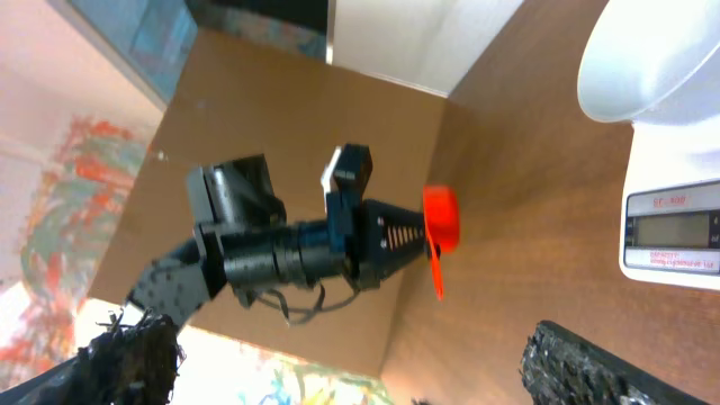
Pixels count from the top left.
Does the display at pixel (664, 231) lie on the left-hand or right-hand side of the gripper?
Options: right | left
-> right
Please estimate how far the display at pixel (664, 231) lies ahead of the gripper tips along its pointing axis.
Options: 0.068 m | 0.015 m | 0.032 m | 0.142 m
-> 0.142 m
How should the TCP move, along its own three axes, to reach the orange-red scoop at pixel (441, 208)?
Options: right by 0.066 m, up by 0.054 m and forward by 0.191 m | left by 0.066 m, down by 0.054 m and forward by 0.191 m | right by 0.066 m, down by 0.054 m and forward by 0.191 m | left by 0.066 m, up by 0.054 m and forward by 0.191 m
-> right by 0.066 m, down by 0.054 m and forward by 0.191 m
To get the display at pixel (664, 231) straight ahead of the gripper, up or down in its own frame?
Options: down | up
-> down
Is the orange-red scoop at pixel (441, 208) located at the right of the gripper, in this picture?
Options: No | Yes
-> Yes
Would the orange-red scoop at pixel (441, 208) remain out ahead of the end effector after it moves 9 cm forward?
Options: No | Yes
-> Yes
